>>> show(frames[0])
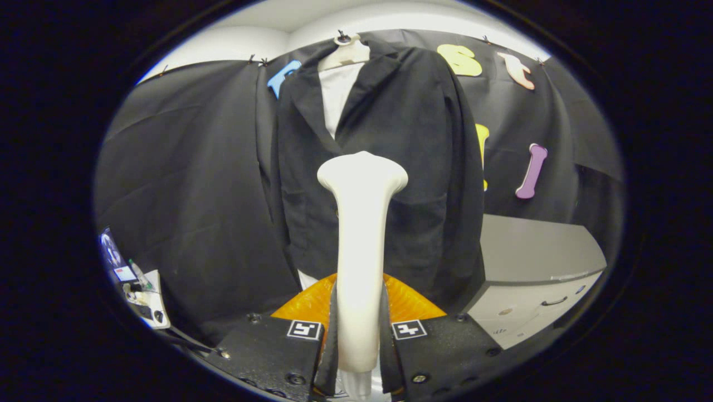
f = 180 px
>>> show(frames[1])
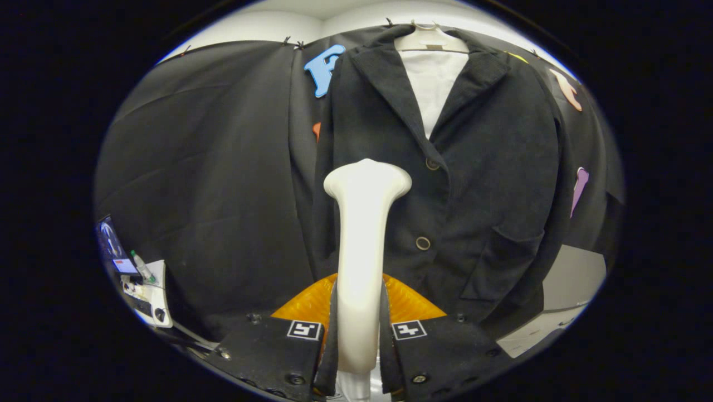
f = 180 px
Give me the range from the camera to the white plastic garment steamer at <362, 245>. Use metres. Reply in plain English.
Estimated at 0.123 m.
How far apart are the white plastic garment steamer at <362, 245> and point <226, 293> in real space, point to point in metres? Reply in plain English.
I get 1.046 m.
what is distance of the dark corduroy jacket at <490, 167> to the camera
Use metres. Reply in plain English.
About 0.182 m.
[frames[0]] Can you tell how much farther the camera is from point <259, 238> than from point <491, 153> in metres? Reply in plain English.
Point <259, 238> is 0.385 m farther back.
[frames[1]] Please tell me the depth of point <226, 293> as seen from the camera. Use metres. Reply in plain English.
Depth: 0.634 m.
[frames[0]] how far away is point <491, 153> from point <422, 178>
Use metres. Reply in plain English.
Straight line: 0.571 m.
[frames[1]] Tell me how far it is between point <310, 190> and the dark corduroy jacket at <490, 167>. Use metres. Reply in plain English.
Around 0.825 m, point to point.
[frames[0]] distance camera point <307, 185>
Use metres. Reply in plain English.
That's 0.362 m.
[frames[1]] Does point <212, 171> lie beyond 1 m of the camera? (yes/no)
No
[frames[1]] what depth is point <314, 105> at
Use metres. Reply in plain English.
It's 0.776 m away.
